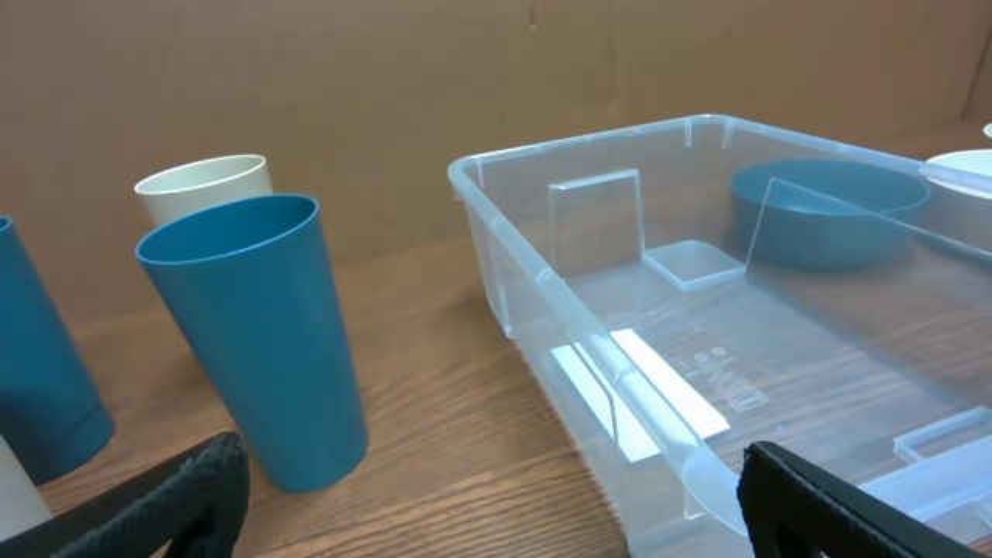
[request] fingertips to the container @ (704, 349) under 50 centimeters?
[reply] Yes
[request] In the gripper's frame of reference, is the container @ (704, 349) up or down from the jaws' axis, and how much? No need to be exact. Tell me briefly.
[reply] Move 0.14 meters down.
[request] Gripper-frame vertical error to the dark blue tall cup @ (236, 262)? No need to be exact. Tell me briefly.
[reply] It's 0.02 meters down.
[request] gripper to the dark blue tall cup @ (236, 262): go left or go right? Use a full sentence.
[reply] With respect to the fingers, the dark blue tall cup @ (236, 262) is located on the left.
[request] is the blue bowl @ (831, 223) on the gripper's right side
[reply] Yes
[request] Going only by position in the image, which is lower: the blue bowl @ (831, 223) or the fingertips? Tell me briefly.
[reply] In the image, the fingertips appear lower than the blue bowl @ (831, 223).
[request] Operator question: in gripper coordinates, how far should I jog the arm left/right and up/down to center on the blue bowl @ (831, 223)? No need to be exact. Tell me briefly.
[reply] Shift 0.24 meters right and 0.05 meters down.
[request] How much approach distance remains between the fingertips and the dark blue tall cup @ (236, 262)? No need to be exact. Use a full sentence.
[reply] Counting only the direction the gripper points, the dark blue tall cup @ (236, 262) is ahead of the jaw tips by 0.14 meters.
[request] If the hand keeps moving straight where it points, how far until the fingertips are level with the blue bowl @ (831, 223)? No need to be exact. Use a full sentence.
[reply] The remaining forward travel before the fingers are even with the blue bowl @ (831, 223) is 0.28 meters.
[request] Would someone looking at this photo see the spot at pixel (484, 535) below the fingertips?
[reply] Yes.
